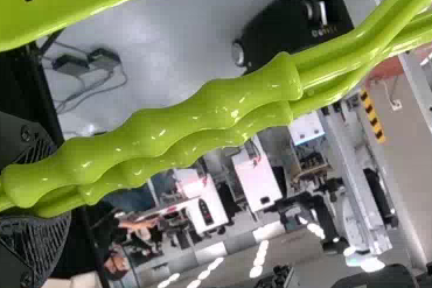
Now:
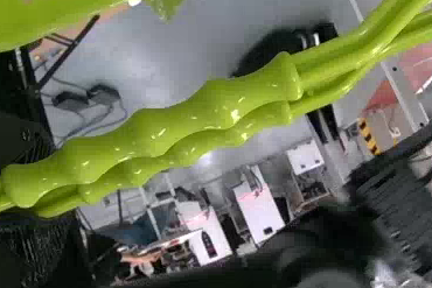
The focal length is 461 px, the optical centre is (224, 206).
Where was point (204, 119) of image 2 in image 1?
moved
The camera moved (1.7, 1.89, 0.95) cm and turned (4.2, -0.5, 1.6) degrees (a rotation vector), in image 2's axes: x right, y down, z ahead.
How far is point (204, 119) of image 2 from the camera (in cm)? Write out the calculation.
In image 1: it moved, so can't triangulate
Estimated depth ≈ 15.2 cm
